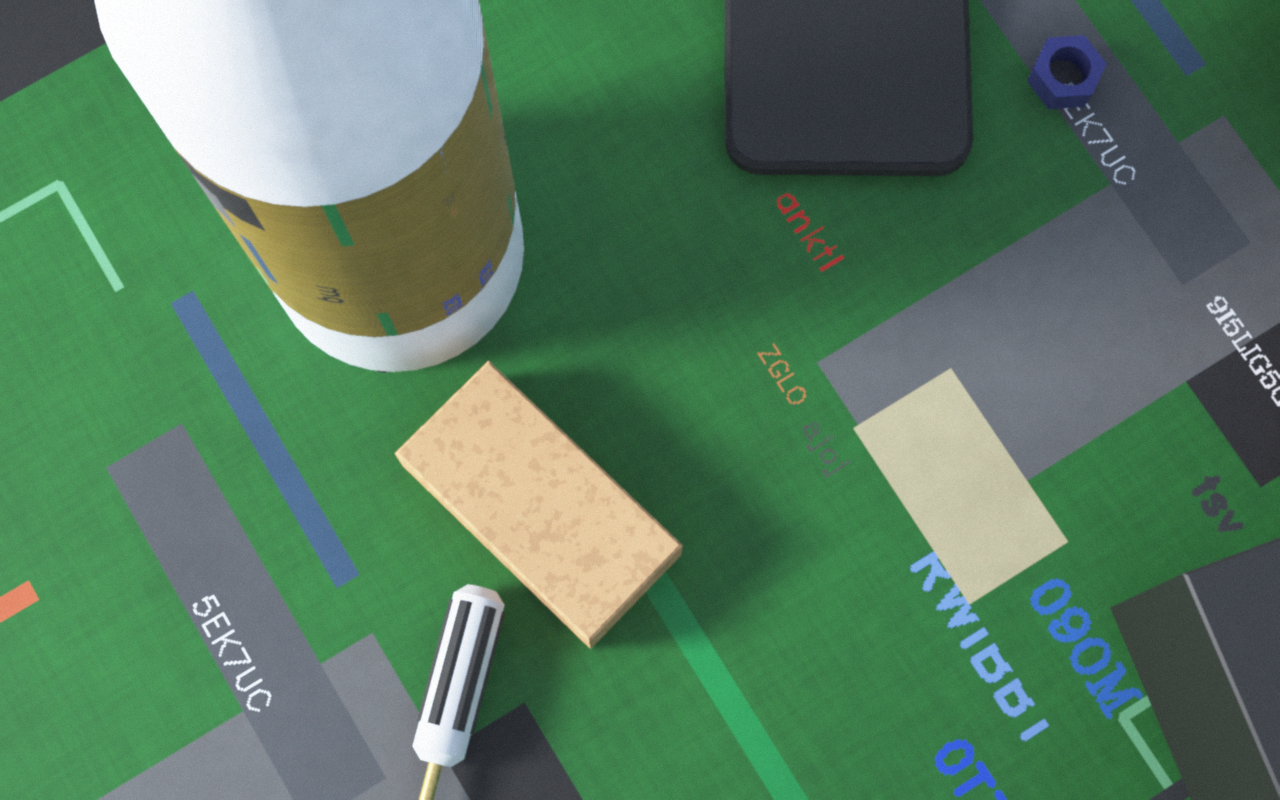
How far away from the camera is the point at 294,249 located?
43.6 centimetres

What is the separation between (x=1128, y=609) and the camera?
1.693ft

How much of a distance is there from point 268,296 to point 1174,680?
0.281 metres

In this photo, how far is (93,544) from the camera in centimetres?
53.7

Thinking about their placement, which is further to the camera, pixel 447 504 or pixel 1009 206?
pixel 1009 206

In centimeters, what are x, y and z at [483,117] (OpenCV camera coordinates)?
(-3.6, -6.5, 42.7)

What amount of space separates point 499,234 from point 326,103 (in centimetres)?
13.9

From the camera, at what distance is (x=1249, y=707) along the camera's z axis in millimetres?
453

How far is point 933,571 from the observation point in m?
0.536

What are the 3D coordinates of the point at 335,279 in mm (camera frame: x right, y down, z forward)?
(-75, -30, 456)

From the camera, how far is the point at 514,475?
52.1 cm

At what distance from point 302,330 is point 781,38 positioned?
16.9 cm

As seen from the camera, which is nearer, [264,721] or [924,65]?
[264,721]

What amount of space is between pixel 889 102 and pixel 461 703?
219 mm

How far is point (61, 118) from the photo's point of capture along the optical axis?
566 mm

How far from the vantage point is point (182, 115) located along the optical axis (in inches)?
14.42

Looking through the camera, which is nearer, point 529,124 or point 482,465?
point 482,465
